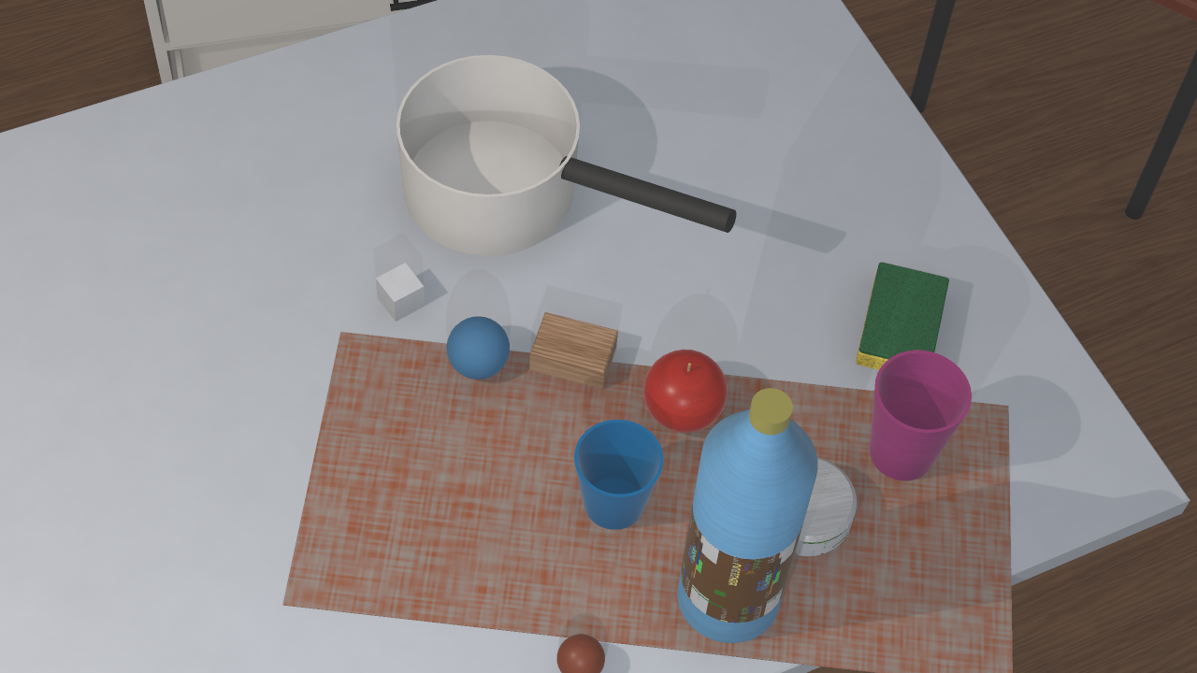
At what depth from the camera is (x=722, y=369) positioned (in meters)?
1.788

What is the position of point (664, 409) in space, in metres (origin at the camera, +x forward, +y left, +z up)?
(1.704, -0.058, -0.064)

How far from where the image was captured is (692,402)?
1697mm

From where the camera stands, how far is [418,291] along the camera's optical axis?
5.858 feet

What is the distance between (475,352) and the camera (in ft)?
5.664

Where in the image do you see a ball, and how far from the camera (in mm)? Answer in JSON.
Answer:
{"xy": [581, 654], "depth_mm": 1584}

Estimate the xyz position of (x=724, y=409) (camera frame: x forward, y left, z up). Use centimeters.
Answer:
(176.3, -11.4, -6.6)

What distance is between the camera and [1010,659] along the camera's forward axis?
164.1 cm

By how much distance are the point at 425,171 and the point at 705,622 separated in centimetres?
54.7

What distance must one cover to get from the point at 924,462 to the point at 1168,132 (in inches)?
52.98

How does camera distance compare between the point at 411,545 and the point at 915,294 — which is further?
the point at 915,294

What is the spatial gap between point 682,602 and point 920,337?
347 mm

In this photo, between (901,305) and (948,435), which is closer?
(948,435)

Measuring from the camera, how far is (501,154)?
1.909 metres

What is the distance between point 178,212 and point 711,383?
54.6 centimetres

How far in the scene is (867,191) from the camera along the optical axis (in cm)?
190.9

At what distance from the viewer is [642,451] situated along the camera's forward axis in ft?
5.490

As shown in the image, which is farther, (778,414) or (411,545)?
(411,545)
